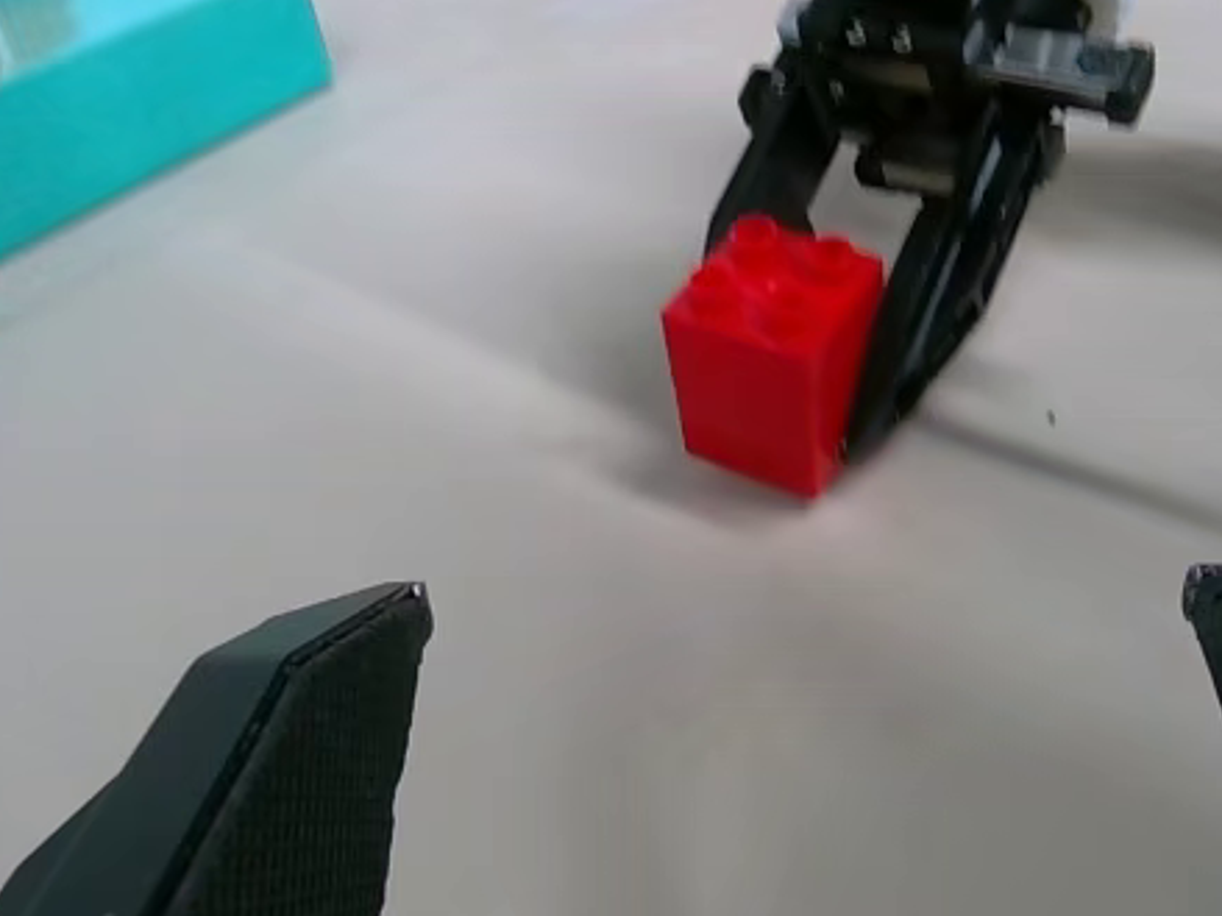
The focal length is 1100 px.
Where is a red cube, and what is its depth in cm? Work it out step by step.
Position in the image: (766, 329)
Edge pixels: (731, 468), (790, 231)
Size in the image = sqrt((790 - 731)**2 + (468 - 231)**2) = 244 px
Physical size ~ 4.8 cm
Depth = focal length * physical size / size in the image = 1100 * 4.8 / 244 = 21.6 cm
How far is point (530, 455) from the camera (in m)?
0.243
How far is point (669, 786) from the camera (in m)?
0.173
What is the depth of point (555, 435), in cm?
24.7
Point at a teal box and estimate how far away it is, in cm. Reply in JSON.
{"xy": [179, 40], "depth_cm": 37.9}
